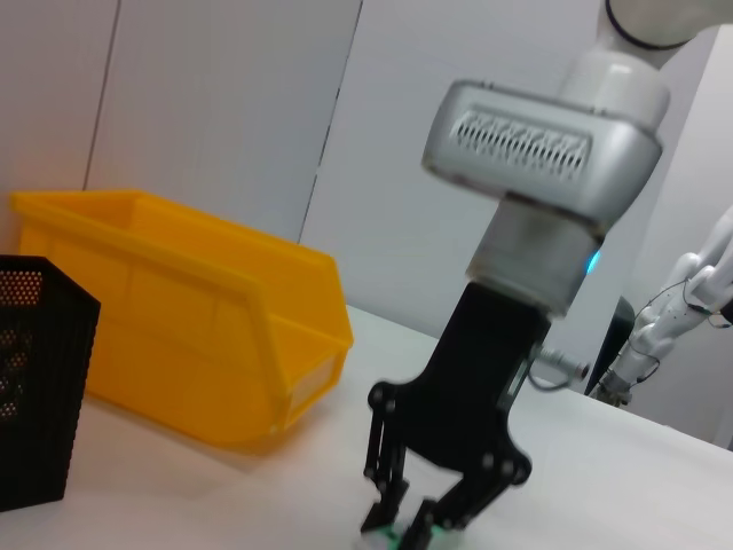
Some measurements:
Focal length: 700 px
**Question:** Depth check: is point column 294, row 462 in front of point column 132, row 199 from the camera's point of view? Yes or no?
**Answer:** yes

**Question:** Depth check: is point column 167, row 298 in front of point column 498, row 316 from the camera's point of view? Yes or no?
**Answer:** no

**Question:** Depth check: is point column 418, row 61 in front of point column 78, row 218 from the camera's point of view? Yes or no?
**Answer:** no

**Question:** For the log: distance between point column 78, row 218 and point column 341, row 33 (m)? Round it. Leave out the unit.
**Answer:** 0.49

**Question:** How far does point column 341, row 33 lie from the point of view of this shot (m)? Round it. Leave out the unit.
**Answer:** 0.83

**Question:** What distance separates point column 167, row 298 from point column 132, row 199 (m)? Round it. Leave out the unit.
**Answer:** 0.17

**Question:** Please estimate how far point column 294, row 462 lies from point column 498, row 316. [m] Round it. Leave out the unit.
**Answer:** 0.18

